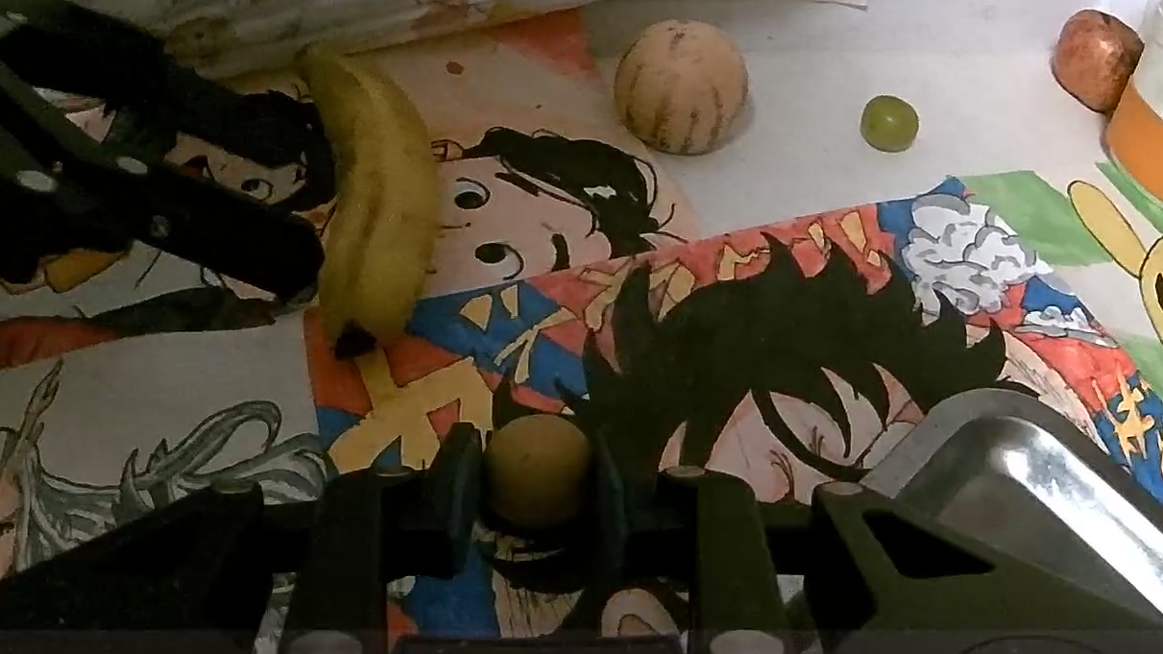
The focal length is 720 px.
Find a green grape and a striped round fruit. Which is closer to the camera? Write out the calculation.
Green grape: at (887, 120), depth ≈ 27.8 cm
Striped round fruit: at (681, 86), depth ≈ 25.1 cm
Comparison: 25.1 < 27.8
Answer: striped round fruit
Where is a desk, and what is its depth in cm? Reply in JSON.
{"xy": [961, 109], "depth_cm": 31.8}
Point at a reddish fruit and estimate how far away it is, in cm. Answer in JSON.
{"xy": [1096, 60], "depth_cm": 31.6}
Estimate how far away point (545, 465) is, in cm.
13.9
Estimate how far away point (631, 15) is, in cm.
30.9
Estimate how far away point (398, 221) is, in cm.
18.8
